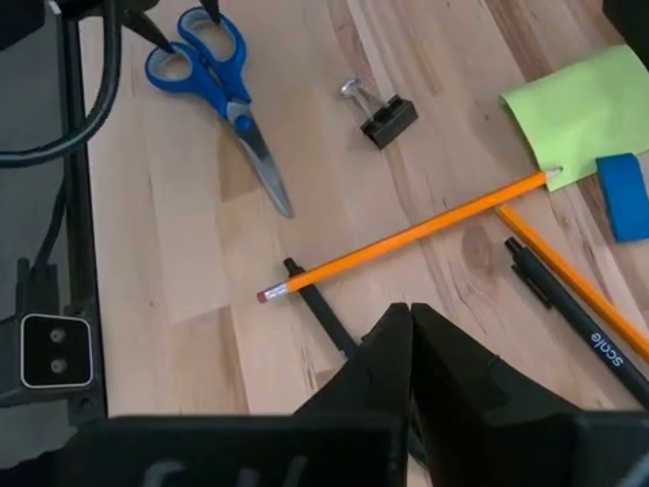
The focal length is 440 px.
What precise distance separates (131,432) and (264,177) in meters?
0.273

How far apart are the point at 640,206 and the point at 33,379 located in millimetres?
339

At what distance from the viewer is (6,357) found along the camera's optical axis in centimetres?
25.7

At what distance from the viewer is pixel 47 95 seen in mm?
1731

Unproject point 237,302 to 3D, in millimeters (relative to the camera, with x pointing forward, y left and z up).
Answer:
(283, 53, -37)

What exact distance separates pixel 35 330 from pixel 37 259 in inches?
2.25

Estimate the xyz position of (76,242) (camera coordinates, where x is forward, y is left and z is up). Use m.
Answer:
(0.337, 0.177, 0.000)

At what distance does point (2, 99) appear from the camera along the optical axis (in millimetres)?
1806

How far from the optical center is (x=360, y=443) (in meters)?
0.035

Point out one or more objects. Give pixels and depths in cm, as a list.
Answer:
- orange pencil [404, 237]: 24.7 cm
- black clip [386, 115]: 27.8 cm
- blue block [626, 196]: 21.7 cm
- black pen [568, 318]: 21.3 cm

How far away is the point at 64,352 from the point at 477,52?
0.317 m

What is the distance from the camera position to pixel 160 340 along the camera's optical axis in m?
0.293

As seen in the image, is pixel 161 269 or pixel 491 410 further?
pixel 161 269

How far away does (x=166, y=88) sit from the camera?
13.56 inches

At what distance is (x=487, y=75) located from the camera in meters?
0.271

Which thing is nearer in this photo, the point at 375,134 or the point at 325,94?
the point at 375,134

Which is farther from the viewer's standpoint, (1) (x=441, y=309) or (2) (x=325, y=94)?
(2) (x=325, y=94)

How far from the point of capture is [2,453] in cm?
129.9
